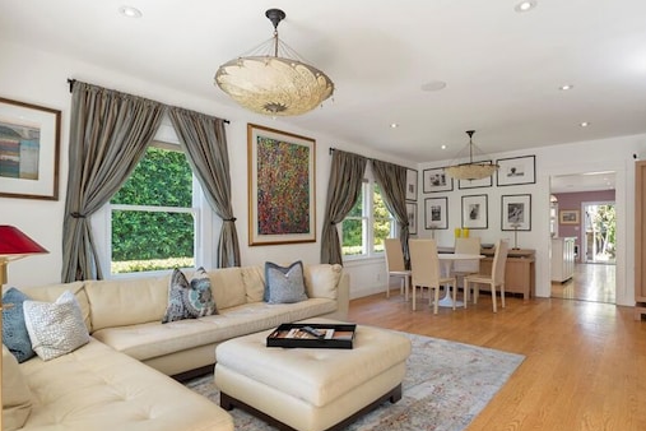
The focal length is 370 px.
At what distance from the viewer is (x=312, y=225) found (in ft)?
17.7

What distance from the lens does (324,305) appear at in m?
3.86

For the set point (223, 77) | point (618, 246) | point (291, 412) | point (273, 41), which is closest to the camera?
point (291, 412)

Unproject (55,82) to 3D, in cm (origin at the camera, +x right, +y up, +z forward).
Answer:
(-223, 111, 325)

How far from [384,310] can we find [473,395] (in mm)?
2754

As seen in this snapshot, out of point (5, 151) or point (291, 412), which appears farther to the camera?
point (5, 151)

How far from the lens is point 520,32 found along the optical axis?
8.85 ft

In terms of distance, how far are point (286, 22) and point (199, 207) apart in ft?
7.47

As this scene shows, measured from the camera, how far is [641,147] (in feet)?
17.6

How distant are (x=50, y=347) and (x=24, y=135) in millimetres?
1806

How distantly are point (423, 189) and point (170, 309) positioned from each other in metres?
5.94

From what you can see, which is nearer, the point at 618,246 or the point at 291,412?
the point at 291,412

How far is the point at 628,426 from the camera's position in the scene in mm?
2070

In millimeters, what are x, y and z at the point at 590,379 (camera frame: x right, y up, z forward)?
(2081, -1274, 2750)

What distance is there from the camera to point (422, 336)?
3968 millimetres

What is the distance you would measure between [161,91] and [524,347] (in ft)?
14.6

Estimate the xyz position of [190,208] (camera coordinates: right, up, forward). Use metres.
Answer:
(-1.44, 0.07, 4.13)

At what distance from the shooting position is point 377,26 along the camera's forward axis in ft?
8.77

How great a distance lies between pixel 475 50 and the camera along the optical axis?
9.80ft

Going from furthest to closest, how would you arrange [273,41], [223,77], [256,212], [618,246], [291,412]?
[618,246]
[256,212]
[273,41]
[223,77]
[291,412]

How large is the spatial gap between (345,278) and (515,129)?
331 cm

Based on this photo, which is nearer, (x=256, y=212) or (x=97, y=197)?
(x=97, y=197)

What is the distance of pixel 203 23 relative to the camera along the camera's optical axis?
8.91 ft
